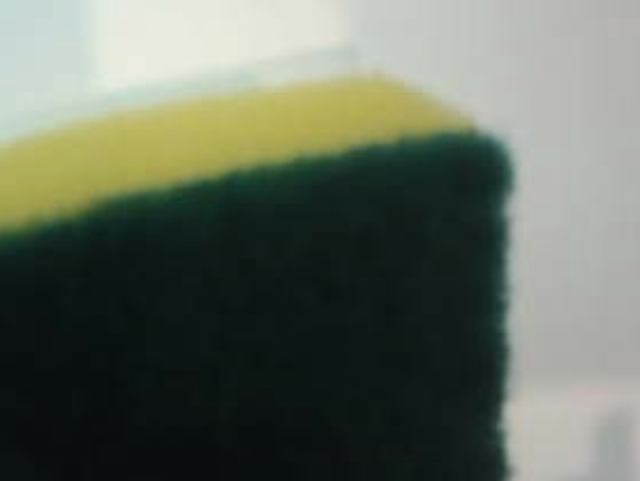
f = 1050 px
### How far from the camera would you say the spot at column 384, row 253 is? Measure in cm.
9.0 centimetres

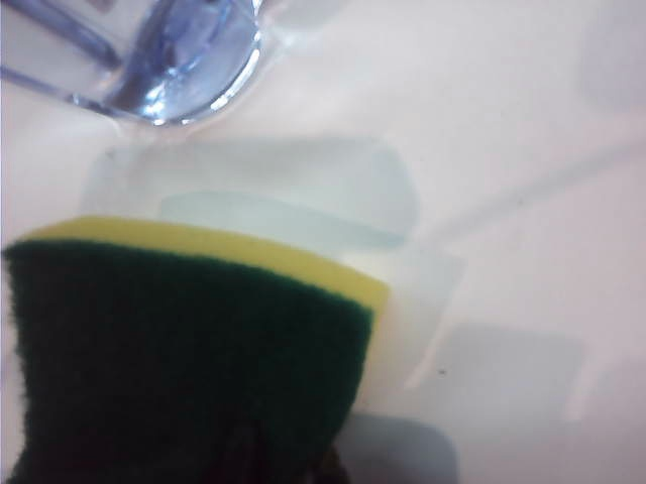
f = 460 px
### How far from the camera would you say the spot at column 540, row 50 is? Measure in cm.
9.1 centimetres

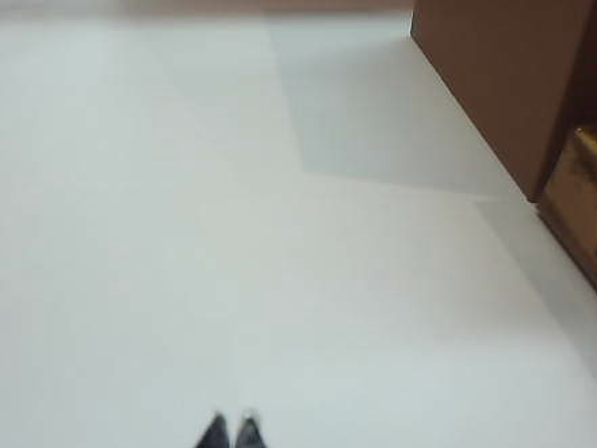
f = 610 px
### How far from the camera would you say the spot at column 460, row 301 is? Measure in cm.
28.9 centimetres

